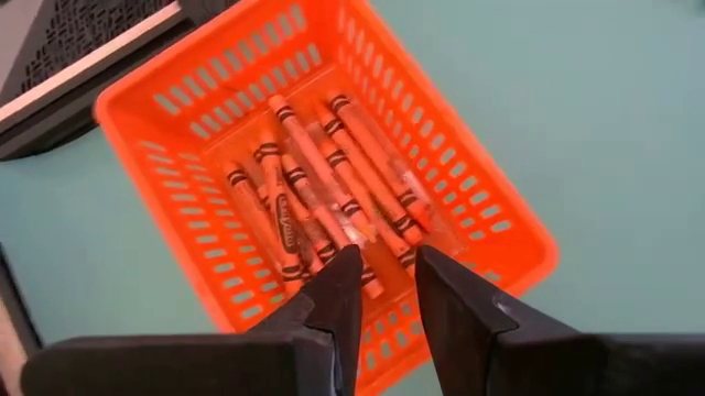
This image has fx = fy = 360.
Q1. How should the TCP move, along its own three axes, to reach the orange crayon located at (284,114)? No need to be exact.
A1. Left 49 millimetres, up 34 millimetres, forward 101 millimetres.

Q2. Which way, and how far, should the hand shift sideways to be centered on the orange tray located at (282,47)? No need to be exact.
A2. Left 48 millimetres.

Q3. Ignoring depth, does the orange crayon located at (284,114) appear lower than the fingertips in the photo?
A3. No.

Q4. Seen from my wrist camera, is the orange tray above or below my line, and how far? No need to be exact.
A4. Up 67 millimetres.

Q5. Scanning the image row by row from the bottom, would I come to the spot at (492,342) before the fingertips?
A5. Yes.

